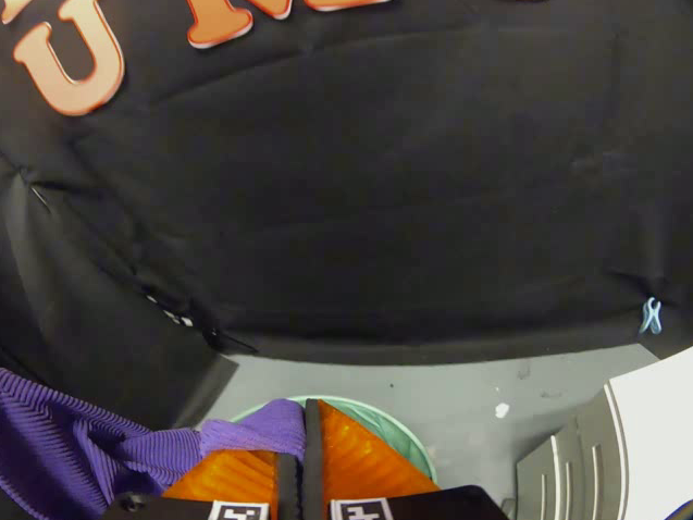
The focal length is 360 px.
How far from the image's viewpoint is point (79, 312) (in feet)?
2.627

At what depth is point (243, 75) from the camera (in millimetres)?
485

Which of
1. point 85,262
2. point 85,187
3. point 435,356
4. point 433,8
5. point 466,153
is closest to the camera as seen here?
point 433,8

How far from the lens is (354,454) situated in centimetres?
10.0

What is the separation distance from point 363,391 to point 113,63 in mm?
1192

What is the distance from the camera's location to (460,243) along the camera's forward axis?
0.719 m

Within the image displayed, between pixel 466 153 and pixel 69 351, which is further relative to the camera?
pixel 69 351

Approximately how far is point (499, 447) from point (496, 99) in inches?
37.09

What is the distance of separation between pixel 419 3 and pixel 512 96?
226 millimetres

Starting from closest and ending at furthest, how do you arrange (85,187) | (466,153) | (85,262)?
(466,153) < (85,187) < (85,262)

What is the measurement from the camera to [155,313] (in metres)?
0.989

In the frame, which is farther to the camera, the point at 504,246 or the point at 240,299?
the point at 240,299

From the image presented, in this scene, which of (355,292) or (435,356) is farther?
(435,356)

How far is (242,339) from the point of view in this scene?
3.626 feet

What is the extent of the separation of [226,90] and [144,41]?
20.0 centimetres

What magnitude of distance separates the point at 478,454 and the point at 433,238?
26.82 inches

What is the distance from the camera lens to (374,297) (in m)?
0.871

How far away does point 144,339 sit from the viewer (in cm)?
96.5

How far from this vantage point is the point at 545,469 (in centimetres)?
48.8

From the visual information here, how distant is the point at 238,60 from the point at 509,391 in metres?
1.153

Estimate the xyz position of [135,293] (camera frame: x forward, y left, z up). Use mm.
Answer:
(926, 642, -119)

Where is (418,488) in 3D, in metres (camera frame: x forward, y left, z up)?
(0.079, -0.024, -0.074)

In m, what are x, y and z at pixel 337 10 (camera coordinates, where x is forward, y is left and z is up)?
(0.400, -0.007, 0.426)
